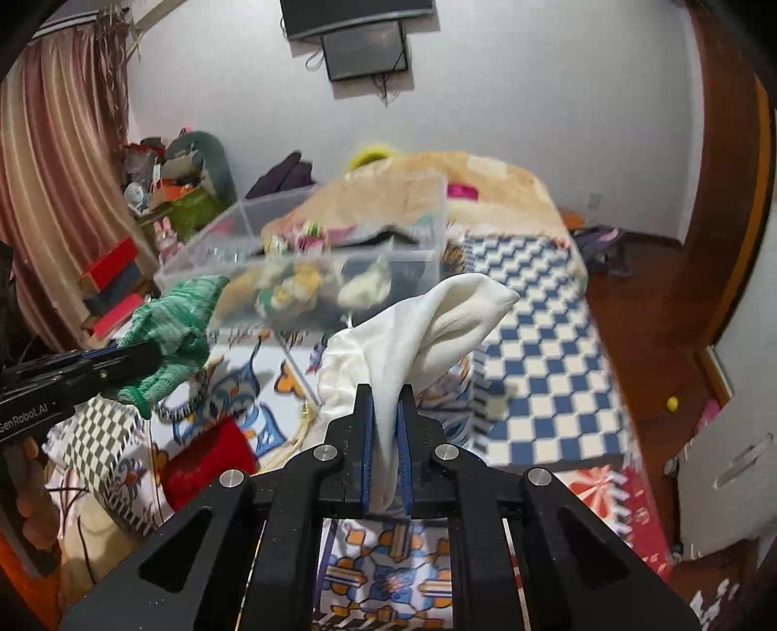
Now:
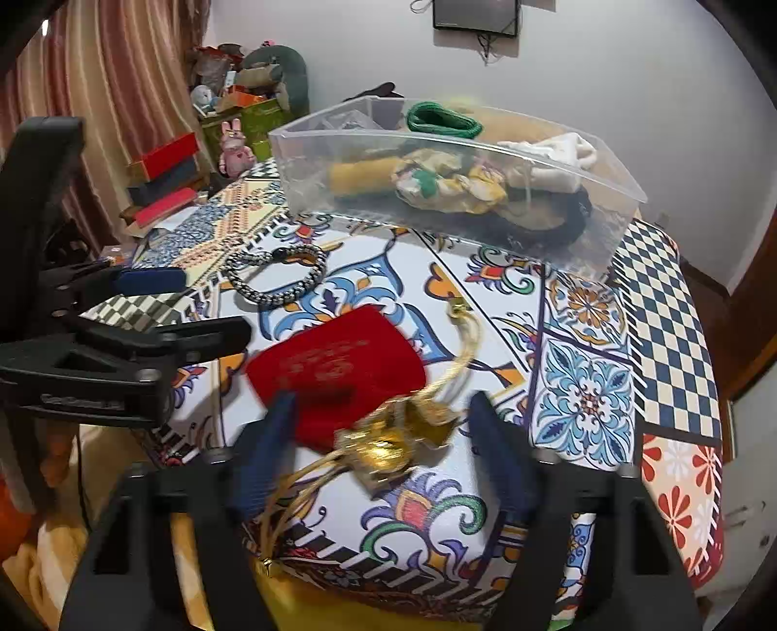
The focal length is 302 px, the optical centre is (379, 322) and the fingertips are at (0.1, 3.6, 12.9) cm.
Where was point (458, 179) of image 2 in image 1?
[285, 289]
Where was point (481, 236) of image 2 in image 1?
[324, 323]
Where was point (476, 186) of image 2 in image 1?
[298, 292]
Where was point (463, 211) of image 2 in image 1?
[298, 313]
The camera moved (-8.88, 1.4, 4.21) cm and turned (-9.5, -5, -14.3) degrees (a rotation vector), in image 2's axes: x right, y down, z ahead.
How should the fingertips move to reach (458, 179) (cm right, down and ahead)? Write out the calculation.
Match in image 1: (285, 289)
Lens distortion: too large to triangulate
Depth by eye ≈ 16.2 cm
Right of the camera ≈ 4.8 cm
Down from the camera ≈ -8.6 cm
Offset = (right, down, depth) − fingertips = (4.8, -8.6, 16.2) − (0.1, 3.6, 12.9) = (4.7, -12.2, 3.3) cm
Between the fingers? no
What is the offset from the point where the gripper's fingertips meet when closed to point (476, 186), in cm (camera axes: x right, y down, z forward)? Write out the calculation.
Match in image 1: (298, 292)
Lens distortion: too large to triangulate
Depth by eye ≈ 16.1 cm
Right of the camera ≈ 5.8 cm
Down from the camera ≈ -8.1 cm
Offset = (right, down, depth) − fingertips = (5.8, -8.1, 16.1) − (0.1, 3.6, 12.9) = (5.7, -11.7, 3.2) cm
Between the fingers? no
